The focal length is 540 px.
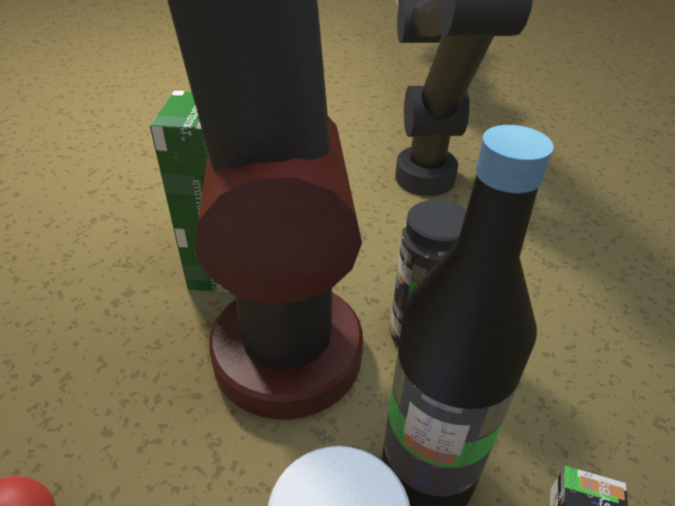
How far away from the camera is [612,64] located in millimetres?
1083

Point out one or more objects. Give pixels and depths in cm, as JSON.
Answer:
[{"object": "bottle", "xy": [467, 331], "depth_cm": 27.8}]

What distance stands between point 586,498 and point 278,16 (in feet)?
1.234

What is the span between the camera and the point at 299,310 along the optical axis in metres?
0.419

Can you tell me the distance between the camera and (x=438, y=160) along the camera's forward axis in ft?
2.315

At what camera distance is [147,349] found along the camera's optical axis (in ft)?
1.710

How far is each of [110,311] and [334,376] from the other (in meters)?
0.256

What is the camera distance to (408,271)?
458mm

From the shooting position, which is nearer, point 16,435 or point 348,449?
point 348,449

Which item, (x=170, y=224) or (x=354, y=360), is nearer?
(x=354, y=360)

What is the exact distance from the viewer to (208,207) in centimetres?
32.4

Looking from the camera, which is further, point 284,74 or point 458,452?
point 458,452

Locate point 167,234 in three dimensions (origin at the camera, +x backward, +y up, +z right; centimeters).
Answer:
(-65.2, 2.2, -20.6)

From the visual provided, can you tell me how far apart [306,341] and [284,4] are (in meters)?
0.267

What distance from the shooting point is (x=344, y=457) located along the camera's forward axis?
1.032ft

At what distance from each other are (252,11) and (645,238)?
591 mm

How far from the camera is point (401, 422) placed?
1.154ft

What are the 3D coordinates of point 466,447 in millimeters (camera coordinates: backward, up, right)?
(-336, -122, 80)
